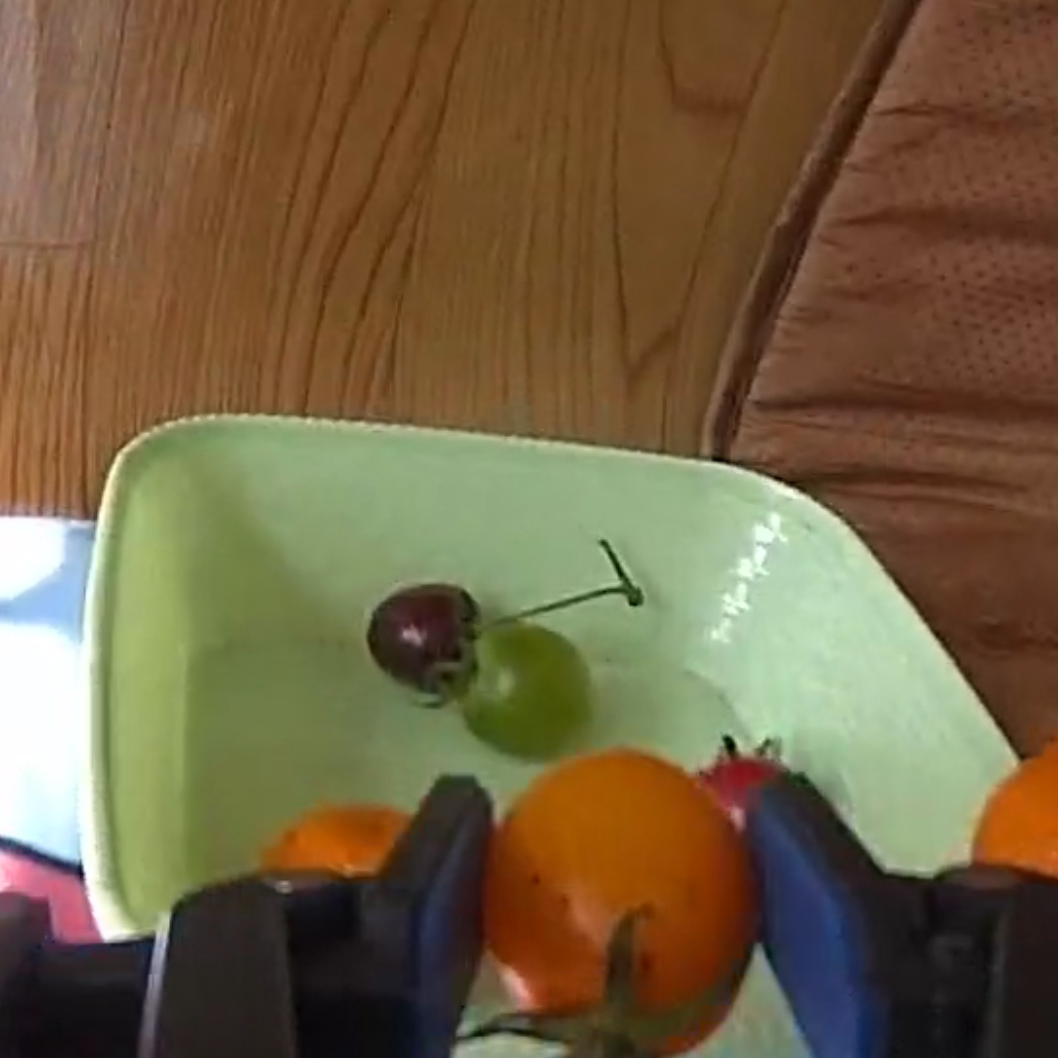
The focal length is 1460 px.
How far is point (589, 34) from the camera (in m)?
0.382
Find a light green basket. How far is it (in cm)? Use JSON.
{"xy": [242, 704], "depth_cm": 31.0}
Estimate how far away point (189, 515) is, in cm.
30.8
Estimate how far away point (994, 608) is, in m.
0.421
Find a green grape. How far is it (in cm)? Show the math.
Location: (525, 696)
Endpoints: (505, 753), (548, 629)
Apparent span = √((548 - 505)² + (753 - 629)²) = 131 px
Physical span ≈ 2.8 cm
Distance = focal length × physical span / apparent span = 1460 × 2.8 / 131 = 31.2 cm
